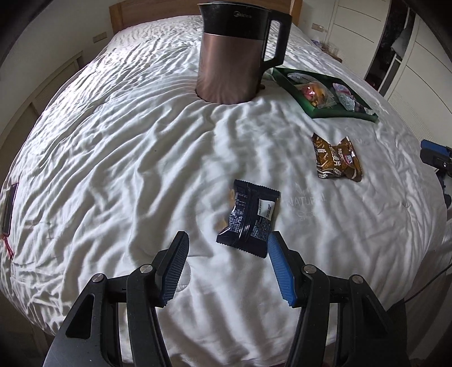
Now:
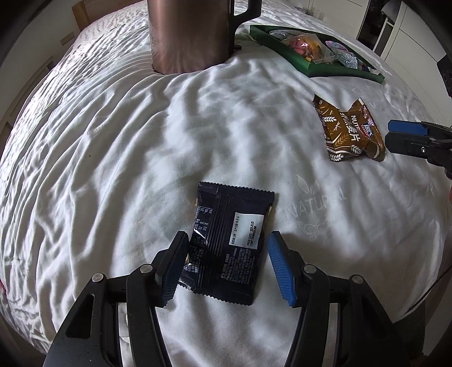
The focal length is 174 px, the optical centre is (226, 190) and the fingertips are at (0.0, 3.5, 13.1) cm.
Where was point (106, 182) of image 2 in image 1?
[168, 171]
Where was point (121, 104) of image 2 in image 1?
[179, 119]
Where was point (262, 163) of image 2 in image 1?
[275, 173]
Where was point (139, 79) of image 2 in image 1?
[189, 101]
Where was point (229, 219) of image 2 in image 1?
[254, 201]
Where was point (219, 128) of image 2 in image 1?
[249, 149]
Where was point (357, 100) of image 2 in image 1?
[345, 138]
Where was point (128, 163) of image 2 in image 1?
[188, 161]
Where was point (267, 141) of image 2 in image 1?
[279, 161]
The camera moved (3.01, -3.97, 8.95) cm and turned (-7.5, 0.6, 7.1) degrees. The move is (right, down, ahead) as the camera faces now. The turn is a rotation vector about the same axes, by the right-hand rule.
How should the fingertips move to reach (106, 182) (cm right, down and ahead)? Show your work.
Match in image 1: (168, 171)
Lens distortion: too large to triangulate
Depth ≈ 13.9 cm
Right of the camera ≈ -11.7 cm
Down from the camera ≈ -0.8 cm
From the fingertips = (right, down, depth) - fingertips = (-11.7, -0.8, 13.9) - (0.0, 3.5, 13.1) = (-11.7, -4.3, 0.8) cm
Between the fingers? no
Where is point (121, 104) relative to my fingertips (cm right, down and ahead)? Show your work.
Match in image 1: (179, 119)
Lens distortion: too large to triangulate
Depth ≈ 17.0 cm
Right of the camera ≈ -13.3 cm
Down from the camera ≈ -10.9 cm
From the fingertips = (right, down, depth) - fingertips = (-13.3, -10.9, 17.0) - (0.0, 3.5, 13.1) = (-13.3, -14.4, 3.9) cm
Between the fingers? no
